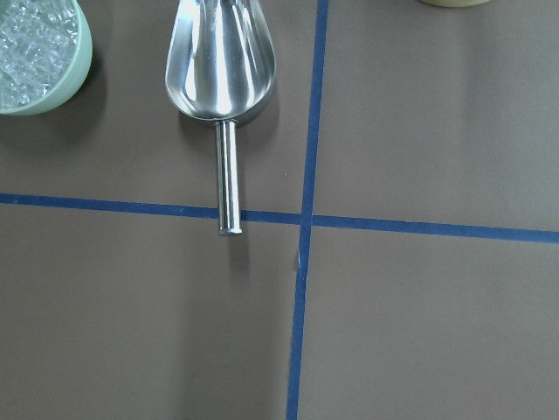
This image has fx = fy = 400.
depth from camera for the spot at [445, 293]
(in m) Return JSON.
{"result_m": 0.353}
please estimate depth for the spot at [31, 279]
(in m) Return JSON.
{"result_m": 0.392}
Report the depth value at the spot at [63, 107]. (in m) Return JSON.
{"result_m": 0.401}
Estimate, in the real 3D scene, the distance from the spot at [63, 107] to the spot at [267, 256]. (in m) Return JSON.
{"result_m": 0.252}
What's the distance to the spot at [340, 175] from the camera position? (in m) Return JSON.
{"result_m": 0.369}
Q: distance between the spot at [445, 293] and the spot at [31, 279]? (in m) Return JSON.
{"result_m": 0.389}
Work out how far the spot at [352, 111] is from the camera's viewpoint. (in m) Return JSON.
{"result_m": 0.372}
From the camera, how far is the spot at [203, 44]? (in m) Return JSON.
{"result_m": 0.366}
